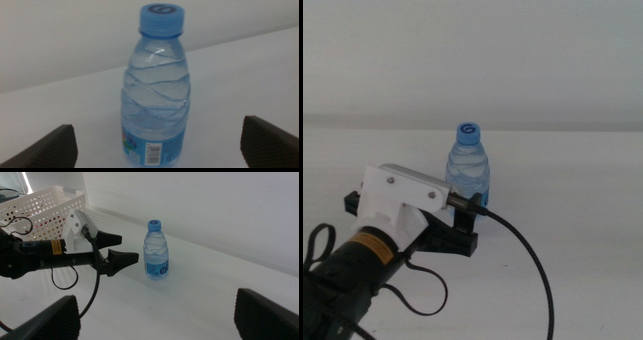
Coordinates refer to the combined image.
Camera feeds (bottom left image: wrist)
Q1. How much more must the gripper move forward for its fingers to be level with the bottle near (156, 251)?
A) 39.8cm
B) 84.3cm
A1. A

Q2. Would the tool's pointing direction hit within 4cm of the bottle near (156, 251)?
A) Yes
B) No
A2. B

